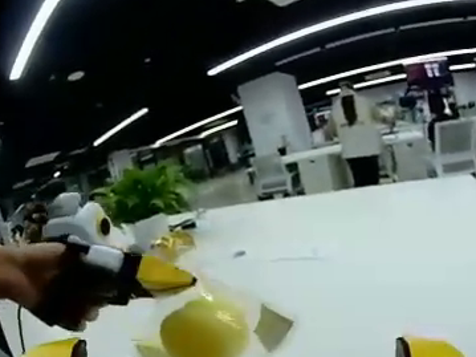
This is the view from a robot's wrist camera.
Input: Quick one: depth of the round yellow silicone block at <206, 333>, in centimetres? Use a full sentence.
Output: Seen from the camera, the round yellow silicone block at <206, 333> lies at a depth of 21.0 centimetres.
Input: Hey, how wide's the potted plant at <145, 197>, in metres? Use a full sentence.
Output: The real width of the potted plant at <145, 197> is roughly 0.313 metres.
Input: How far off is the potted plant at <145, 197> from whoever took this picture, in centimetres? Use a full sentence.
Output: In this image, the depth of the potted plant at <145, 197> is roughly 98.6 centimetres.
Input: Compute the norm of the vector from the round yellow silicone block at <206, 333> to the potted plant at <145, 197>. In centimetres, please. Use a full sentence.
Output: A straight line from the round yellow silicone block at <206, 333> to the potted plant at <145, 197> would be 85.9 centimetres long.
